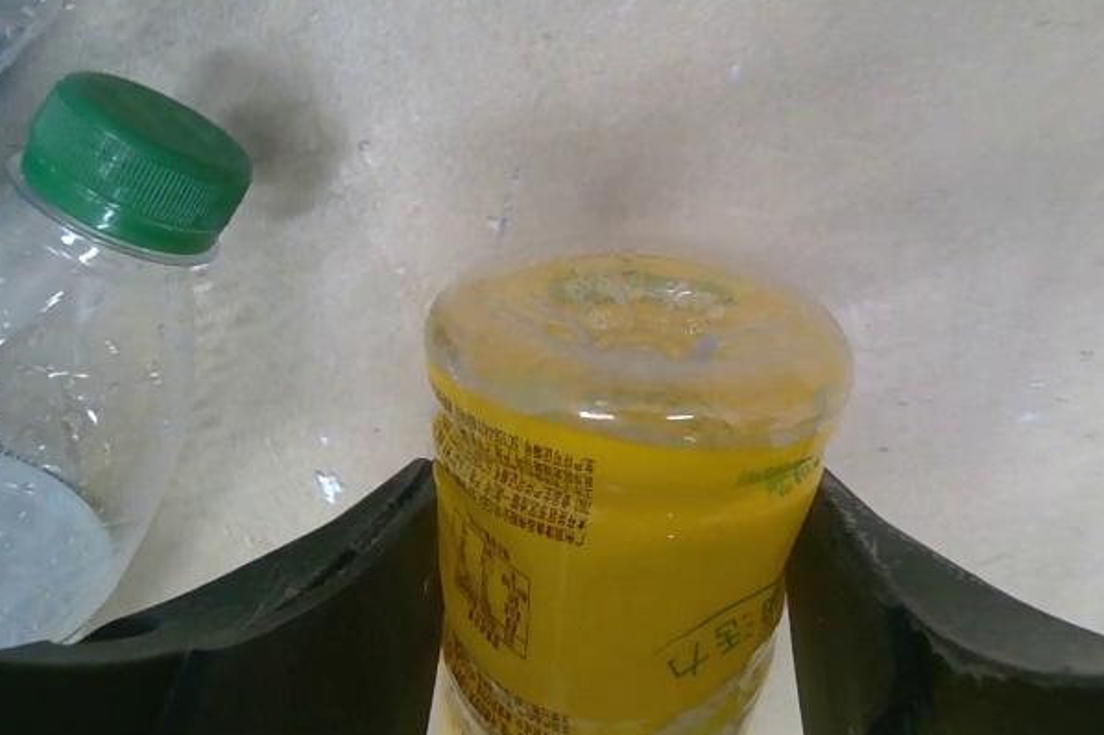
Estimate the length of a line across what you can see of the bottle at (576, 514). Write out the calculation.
True size ≈ 5.6 cm
Edge pixels: (442, 514), (804, 514)
Size in the image = 804 - 442 = 362 px
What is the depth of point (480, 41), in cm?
16.9
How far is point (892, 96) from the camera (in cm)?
18.3
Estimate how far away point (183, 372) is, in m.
0.18
